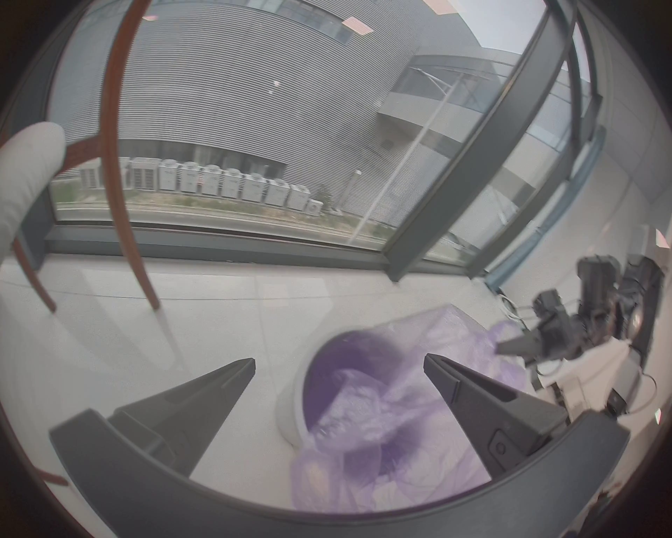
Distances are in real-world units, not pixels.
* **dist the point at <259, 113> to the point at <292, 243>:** 407 mm.
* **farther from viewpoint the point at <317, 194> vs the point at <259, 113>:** The point at <317, 194>.
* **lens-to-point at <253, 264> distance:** 539 mm.
